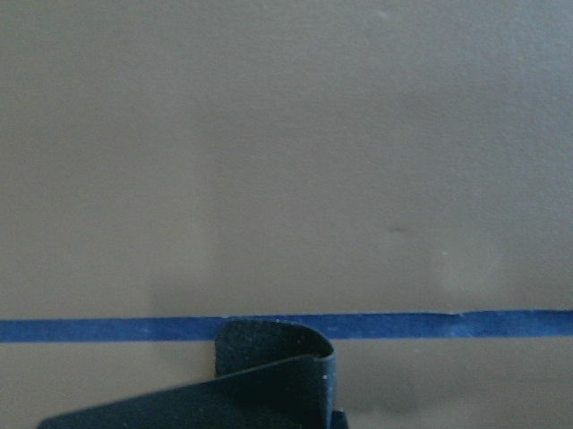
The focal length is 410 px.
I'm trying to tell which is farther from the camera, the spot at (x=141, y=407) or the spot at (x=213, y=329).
The spot at (x=213, y=329)
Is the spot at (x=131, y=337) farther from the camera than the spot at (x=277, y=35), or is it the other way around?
The spot at (x=131, y=337)
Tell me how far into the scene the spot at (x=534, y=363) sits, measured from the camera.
About 15.1 cm
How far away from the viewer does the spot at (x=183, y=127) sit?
About 15.6 cm
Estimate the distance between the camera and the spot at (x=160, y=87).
About 15.5 cm
